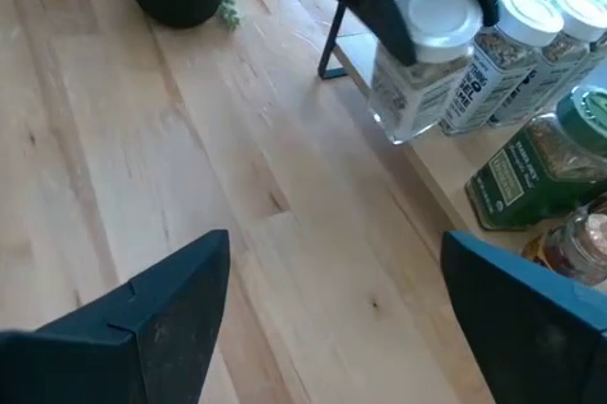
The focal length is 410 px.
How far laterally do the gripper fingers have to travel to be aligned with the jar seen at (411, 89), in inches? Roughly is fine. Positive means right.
2

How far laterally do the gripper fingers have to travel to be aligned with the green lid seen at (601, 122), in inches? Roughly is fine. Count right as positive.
6

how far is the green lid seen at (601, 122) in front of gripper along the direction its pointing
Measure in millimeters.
118

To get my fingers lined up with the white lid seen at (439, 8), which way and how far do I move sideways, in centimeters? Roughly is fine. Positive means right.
6

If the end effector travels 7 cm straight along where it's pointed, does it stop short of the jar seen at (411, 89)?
yes

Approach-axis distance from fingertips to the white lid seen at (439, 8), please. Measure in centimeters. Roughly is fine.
13

